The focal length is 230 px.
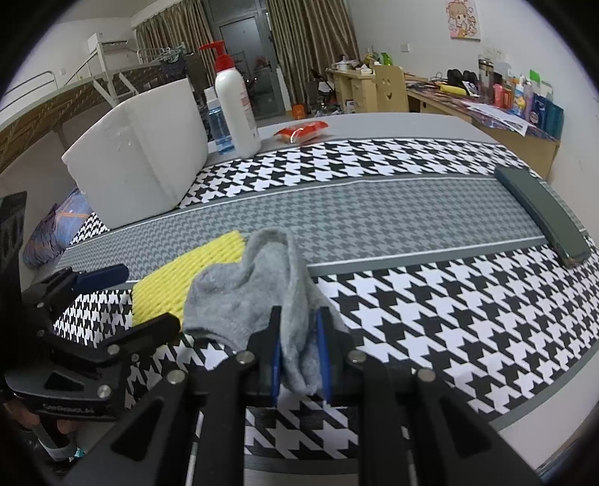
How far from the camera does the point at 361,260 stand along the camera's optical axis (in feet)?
0.519

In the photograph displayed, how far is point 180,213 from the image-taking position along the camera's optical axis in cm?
25.5

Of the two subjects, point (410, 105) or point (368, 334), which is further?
point (410, 105)

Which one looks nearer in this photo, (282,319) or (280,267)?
(282,319)

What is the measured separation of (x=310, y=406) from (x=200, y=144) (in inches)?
15.16

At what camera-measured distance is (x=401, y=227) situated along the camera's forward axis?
17.2 centimetres

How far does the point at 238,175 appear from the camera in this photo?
0.953 feet

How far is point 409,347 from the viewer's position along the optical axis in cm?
11.1

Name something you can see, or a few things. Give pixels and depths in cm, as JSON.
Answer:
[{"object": "sock", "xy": [243, 292], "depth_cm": 13.0}]

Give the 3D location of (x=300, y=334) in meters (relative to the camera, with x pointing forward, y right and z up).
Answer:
(0.100, 0.000, -0.036)

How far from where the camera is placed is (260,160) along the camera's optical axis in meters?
0.307

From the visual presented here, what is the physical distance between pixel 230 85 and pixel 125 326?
314mm

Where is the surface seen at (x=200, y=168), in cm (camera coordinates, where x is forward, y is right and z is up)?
(33.1, -16.3, 14.0)

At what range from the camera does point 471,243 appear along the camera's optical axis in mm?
147

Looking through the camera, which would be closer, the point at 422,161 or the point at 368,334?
the point at 368,334

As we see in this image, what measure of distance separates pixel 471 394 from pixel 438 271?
0.087 metres

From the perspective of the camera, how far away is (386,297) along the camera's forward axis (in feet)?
0.443

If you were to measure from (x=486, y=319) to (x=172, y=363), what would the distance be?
0.687 feet
